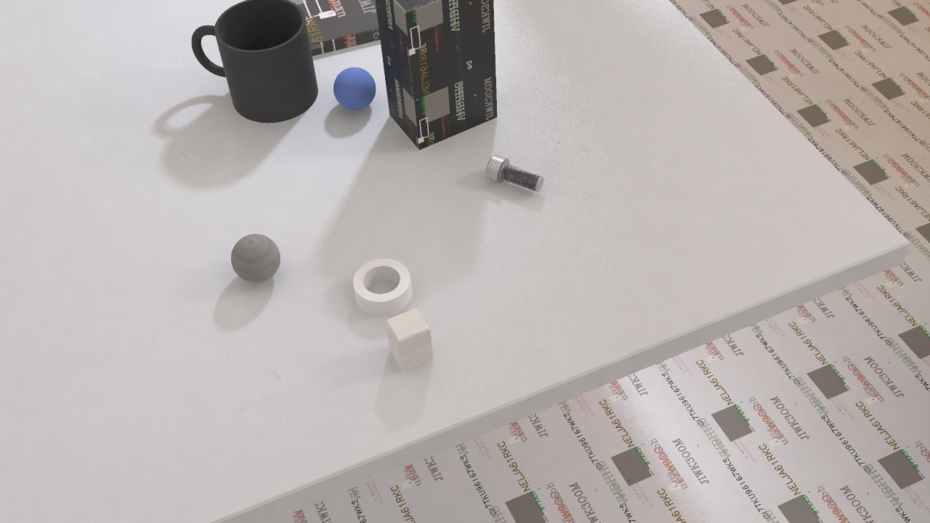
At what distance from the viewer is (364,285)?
38.60 inches

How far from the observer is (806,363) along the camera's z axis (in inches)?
68.50

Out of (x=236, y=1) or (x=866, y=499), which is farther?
(x=866, y=499)

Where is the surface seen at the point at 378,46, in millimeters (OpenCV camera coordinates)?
(-93, -231, 1220)

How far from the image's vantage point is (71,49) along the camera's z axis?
1.24 metres

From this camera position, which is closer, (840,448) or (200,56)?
(200,56)

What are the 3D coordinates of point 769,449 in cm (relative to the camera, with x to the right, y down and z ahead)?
(44.1, 27.2, 164.2)

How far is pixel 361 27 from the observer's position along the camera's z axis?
121.9 centimetres

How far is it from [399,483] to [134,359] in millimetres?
744

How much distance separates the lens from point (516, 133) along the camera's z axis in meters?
1.12

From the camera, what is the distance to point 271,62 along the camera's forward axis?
109.1 centimetres

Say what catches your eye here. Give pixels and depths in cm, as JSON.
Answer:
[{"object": "block", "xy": [409, 339], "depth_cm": 90.4}]

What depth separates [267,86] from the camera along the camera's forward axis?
43.72 inches

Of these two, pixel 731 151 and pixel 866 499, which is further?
pixel 866 499

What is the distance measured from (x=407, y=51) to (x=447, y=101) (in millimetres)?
80

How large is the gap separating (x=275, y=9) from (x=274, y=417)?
449 millimetres

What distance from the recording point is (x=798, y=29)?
2288 mm

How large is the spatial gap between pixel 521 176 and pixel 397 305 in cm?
18.1
